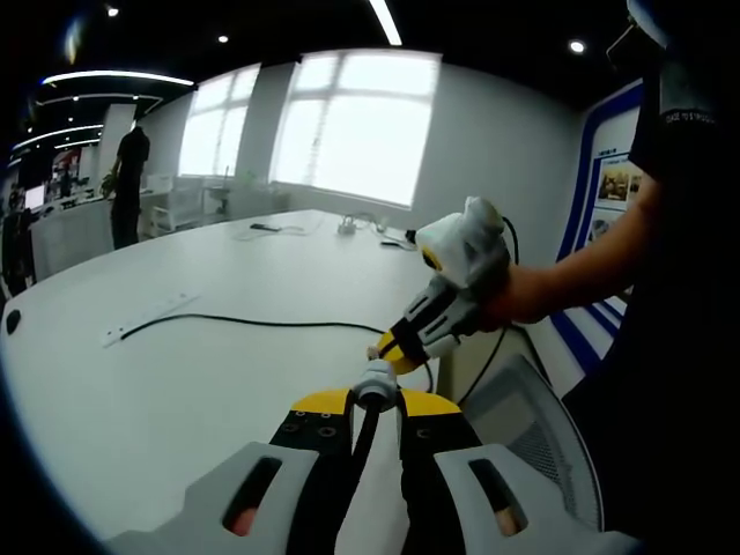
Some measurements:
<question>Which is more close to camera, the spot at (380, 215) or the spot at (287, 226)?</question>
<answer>spot at (287, 226)</answer>
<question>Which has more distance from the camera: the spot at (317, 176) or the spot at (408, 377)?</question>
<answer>spot at (317, 176)</answer>
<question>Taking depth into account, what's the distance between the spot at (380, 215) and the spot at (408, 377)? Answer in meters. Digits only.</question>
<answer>2.20</answer>
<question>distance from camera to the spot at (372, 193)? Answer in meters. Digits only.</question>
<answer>2.44</answer>
